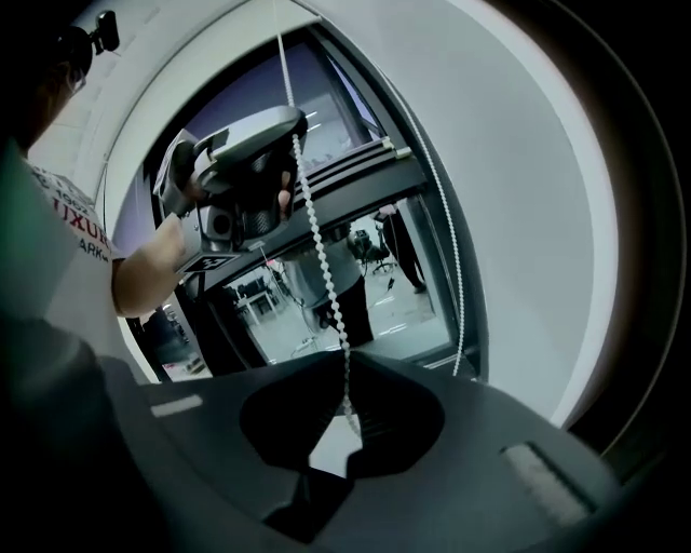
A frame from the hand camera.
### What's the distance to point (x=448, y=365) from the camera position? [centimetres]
I'd say 47.1 cm.

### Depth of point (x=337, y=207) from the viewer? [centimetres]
I'd estimate 35.8 cm.

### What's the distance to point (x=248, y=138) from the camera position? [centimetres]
Looks like 9.2 cm.

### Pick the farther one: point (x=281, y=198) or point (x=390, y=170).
Point (x=390, y=170), by depth.

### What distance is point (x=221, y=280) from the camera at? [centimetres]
It's about 42.9 cm away.

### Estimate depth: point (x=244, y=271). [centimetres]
I'd say 43.3 cm.

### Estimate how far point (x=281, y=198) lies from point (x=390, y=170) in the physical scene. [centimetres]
They're about 29.0 cm apart.

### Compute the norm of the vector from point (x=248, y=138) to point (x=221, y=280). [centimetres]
About 47.8 cm, straight-line.

